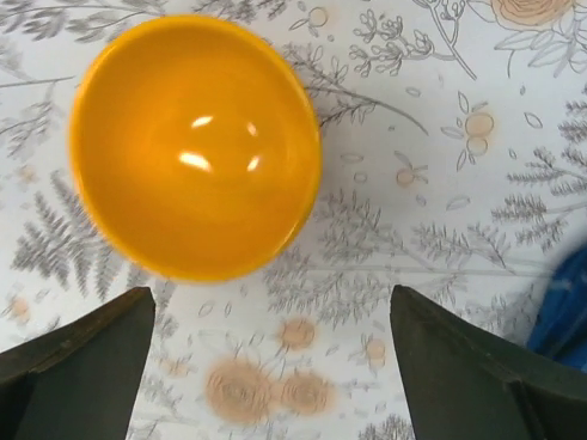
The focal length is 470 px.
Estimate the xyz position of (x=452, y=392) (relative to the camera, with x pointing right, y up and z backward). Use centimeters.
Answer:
(3.3, -3.6, -9.8)

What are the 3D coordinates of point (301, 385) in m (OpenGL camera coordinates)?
(0.005, -0.098, -0.275)

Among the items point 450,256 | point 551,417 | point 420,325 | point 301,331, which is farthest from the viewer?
point 301,331

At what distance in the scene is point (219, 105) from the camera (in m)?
0.222

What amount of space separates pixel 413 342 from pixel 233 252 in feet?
0.351

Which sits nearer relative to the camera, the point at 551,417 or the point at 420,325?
the point at 551,417

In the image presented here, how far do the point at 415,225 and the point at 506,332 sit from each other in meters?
0.076

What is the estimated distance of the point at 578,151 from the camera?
226 millimetres

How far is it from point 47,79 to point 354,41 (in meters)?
0.169

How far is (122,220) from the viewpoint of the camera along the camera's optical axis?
0.216 m

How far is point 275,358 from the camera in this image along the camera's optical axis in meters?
0.274

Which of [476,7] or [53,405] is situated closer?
[53,405]

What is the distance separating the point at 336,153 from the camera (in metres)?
0.243

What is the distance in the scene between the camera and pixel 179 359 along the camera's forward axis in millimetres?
284

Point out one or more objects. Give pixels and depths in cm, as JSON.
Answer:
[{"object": "yellow-orange bowl", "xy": [193, 146], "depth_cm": 23.8}]

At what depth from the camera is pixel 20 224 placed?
281 mm

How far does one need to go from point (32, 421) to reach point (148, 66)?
163 millimetres

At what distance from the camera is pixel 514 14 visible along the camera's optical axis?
218 mm
